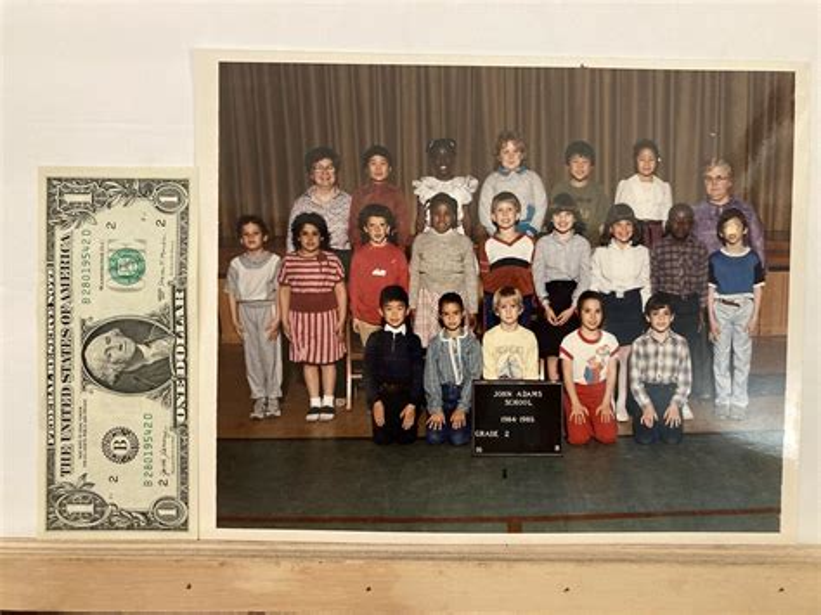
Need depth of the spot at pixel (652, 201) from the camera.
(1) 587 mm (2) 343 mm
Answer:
1
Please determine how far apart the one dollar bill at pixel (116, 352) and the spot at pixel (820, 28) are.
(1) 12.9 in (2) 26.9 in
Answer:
1
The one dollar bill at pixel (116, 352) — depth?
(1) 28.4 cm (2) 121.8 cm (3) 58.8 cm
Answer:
3
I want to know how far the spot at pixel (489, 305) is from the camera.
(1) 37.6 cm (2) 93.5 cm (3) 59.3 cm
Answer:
3
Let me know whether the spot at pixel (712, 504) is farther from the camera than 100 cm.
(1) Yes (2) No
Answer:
2
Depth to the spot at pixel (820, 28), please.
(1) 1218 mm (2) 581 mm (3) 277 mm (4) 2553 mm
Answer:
2
